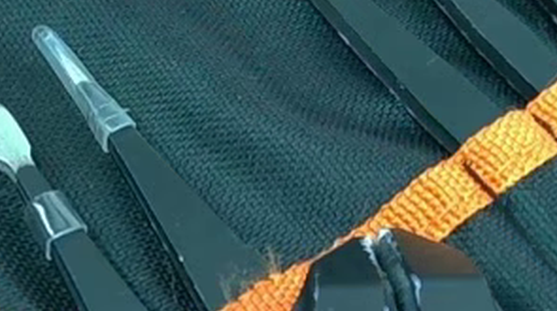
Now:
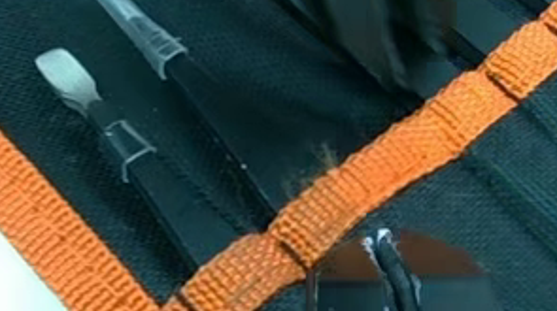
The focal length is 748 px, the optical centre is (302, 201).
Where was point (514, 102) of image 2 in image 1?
[490, 197]
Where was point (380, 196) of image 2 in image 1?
hidden
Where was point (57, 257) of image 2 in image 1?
out of view
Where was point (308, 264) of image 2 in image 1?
out of view
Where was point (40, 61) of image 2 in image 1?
out of view
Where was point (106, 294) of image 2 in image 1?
out of view
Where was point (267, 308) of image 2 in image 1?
out of view
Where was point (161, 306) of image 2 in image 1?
out of view
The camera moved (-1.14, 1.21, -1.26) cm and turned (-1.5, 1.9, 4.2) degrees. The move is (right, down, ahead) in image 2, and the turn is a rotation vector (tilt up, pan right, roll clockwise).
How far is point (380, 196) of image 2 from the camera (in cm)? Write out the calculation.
Same point in image 1: hidden, so can't triangulate
Estimated depth ≈ 11.6 cm
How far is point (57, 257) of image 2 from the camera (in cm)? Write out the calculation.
Same point in image 1: out of view, so can't triangulate
Estimated depth ≈ 11.1 cm
